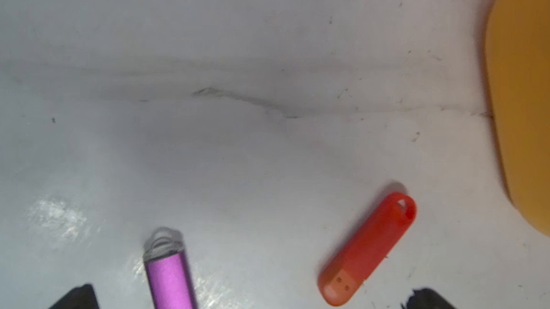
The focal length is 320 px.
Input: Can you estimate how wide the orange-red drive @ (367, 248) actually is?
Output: 1.9 centimeters
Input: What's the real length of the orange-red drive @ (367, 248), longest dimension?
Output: 6.4 centimeters
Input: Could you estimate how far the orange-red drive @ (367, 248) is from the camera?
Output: 15.8 centimeters
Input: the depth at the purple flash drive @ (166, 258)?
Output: 13.9 centimeters
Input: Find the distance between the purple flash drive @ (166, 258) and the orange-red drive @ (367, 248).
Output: 9.5 centimeters
